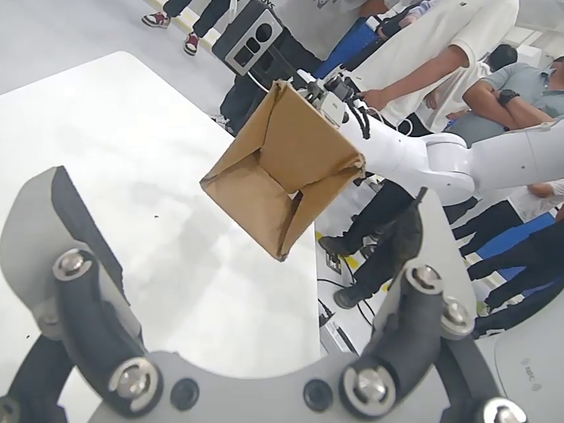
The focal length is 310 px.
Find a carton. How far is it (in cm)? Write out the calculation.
Position in the image: (278, 170)
Endpoints: (235, 220), (325, 119)
Span in the image = sqrt((325 - 235)^2 + (220 - 119)^2) = 135 px
Real span ≈ 8.7 cm
Distance = focal length * real span / span in the image = 310 * 8.7 / 135 = 20.0 cm
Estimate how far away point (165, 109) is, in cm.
64.3
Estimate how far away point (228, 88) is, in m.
2.521
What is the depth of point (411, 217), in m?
0.105
